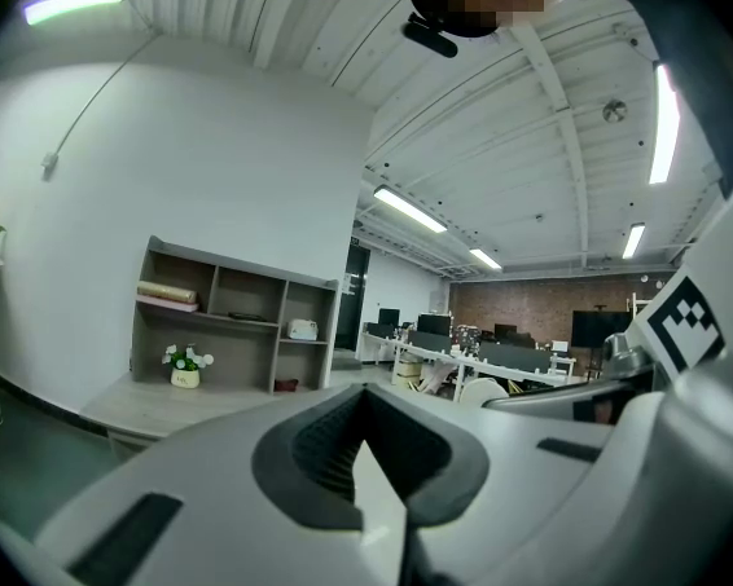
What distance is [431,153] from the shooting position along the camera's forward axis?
1672 mm

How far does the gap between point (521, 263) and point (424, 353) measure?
3.442 metres

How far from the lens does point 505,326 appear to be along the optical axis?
3759 mm

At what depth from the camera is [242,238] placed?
79.1 cm

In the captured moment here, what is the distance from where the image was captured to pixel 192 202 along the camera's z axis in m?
0.646

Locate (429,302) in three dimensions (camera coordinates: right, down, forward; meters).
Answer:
(1.735, 0.251, 5.217)

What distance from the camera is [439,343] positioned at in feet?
8.197

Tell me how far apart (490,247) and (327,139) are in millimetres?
3795

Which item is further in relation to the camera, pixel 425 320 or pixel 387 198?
pixel 425 320

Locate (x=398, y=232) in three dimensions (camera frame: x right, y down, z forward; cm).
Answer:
(57.1, -109.2, 336.3)

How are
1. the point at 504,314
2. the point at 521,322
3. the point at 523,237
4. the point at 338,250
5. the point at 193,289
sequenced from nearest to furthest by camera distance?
the point at 193,289 → the point at 338,250 → the point at 523,237 → the point at 521,322 → the point at 504,314

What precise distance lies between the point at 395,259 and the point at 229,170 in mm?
4134

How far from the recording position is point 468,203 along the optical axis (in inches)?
94.61

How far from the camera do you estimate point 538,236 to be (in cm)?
262.2

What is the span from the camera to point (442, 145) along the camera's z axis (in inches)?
60.69

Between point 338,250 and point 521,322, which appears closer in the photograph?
point 338,250

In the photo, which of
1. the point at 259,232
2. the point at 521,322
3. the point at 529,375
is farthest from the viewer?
the point at 521,322

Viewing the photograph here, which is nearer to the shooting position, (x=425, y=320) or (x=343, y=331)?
(x=425, y=320)

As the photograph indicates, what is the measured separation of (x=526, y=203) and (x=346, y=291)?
3407mm

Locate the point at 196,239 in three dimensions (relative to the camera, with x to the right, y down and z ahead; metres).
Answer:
(-0.748, -0.235, 0.668)

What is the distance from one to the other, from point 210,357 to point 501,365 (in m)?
2.479

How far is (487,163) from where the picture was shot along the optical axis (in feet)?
5.306

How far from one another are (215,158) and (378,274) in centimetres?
380.5
